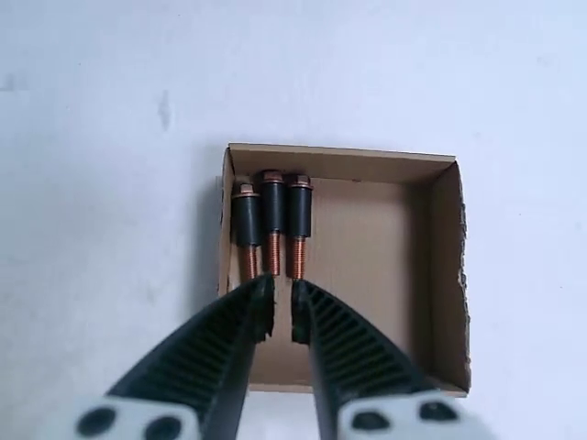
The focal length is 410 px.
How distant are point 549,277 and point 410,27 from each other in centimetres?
22.0

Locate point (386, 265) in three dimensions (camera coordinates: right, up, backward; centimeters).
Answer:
(6.2, -3.3, -30.2)

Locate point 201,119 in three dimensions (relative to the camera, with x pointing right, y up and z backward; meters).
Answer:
(-0.075, 0.075, -0.309)

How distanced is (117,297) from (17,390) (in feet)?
0.284

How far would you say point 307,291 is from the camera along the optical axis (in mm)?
125

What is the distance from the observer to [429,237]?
306mm

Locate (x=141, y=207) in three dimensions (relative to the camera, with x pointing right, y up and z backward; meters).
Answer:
(-0.114, 0.009, -0.296)

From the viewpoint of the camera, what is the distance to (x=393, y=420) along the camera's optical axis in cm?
7.4

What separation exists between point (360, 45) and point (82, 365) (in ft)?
1.010

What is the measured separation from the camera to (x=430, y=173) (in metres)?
0.293

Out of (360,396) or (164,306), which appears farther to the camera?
(164,306)

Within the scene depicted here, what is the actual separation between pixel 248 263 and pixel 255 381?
0.076 meters

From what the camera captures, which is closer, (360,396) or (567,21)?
(360,396)

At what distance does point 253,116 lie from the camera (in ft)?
1.023

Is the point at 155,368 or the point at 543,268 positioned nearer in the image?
the point at 155,368

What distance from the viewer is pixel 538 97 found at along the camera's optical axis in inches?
12.98

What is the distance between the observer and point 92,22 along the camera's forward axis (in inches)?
12.43

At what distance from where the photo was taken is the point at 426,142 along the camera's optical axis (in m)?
0.317

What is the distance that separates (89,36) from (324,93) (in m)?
0.183

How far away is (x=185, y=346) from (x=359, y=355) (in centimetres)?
4.0

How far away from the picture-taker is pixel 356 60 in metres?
0.324
